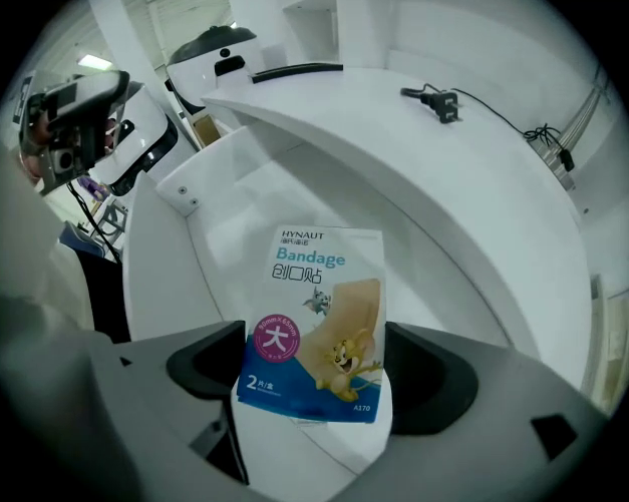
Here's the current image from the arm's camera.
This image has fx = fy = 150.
Locate the open white desk drawer with one point.
(235, 203)
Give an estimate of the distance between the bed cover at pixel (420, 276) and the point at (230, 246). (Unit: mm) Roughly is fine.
Bed cover not found
Can you measure the point at (271, 384) to the small bandage packet at pixel (317, 316)? (Unit: mm) Roughly is fine.
46
